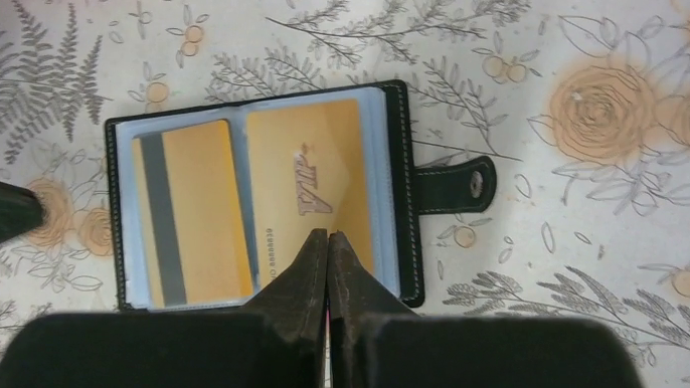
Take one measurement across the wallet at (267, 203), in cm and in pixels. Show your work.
Physical size: about 19.0 cm
Edge pixels: (112, 215), (495, 186)
Size in pixels = sqrt((495 - 112)^2 + (215 - 186)^2) = 384 px
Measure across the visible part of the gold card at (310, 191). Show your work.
Physical size: about 5.3 cm
Edge pixels: (254, 197), (365, 186)
Size in pixels = sqrt((365 - 254)^2 + (197 - 186)^2) = 112 px
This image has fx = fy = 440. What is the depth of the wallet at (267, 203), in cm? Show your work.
Distance from the camera = focal length * physical size / size in pixels = 440 * 19.0 / 384 = 21.8 cm
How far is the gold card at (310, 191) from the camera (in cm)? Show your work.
Distance from the camera = focal length * physical size / size in pixels = 440 * 5.3 / 112 = 20.8 cm
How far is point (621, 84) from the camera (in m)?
0.181
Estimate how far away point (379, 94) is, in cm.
19.8
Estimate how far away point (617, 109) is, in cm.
18.1
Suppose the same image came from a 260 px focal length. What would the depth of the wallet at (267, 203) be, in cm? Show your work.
Distance from the camera = focal length * physical size / size in pixels = 260 * 19.0 / 384 = 12.9 cm
